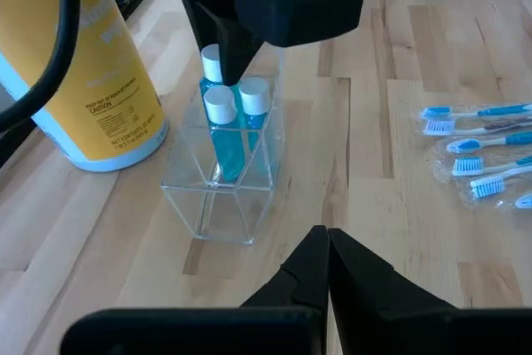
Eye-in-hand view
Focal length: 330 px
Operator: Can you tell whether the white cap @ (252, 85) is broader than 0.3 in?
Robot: yep
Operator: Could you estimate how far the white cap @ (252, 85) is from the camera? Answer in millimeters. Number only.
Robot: 251
